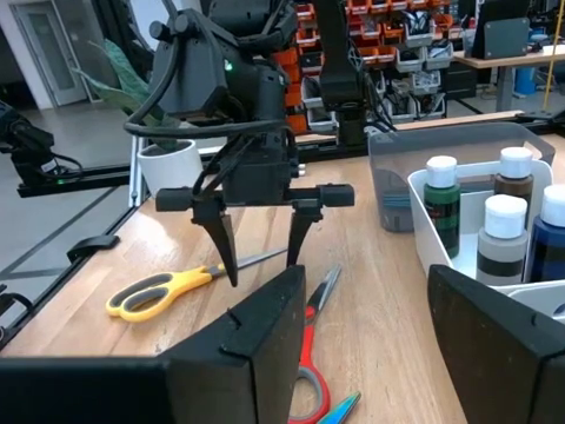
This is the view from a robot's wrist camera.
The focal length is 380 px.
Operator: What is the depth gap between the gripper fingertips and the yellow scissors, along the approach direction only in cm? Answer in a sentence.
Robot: Moving straight along its axis, the tool tip reaches the level of the yellow scissors after 21.9 cm.
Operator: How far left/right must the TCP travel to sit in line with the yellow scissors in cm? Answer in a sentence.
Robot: Laterally, the yellow scissors lies away from the gripper tips by 19.6 cm to the left.
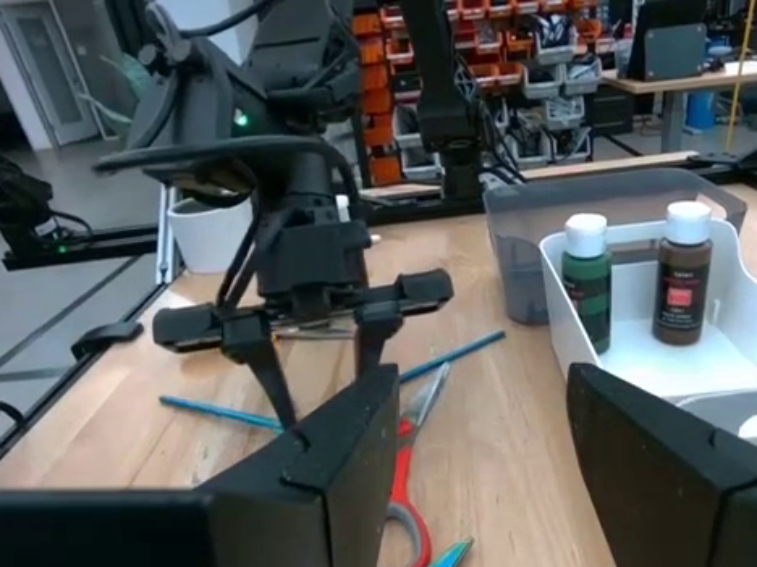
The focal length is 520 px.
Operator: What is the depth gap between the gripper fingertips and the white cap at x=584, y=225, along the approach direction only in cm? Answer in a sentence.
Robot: Moving straight along its axis, the tool tip reaches the level of the white cap at x=584, y=225 after 24.7 cm.
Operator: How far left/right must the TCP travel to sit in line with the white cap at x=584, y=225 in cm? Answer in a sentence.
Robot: Laterally, the white cap at x=584, y=225 lies away from the gripper tips by 9.5 cm to the right.
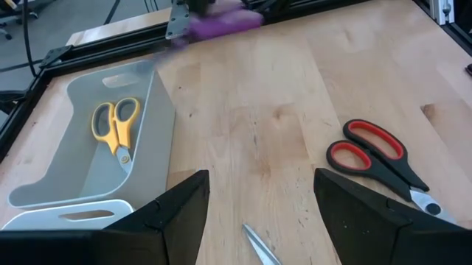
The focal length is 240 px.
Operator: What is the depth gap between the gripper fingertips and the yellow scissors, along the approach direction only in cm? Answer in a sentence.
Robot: Moving straight along its axis, the tool tip reaches the level of the yellow scissors after 23.1 cm.
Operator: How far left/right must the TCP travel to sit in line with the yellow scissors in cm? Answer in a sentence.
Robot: Laterally, the yellow scissors lies away from the gripper tips by 19.2 cm to the left.
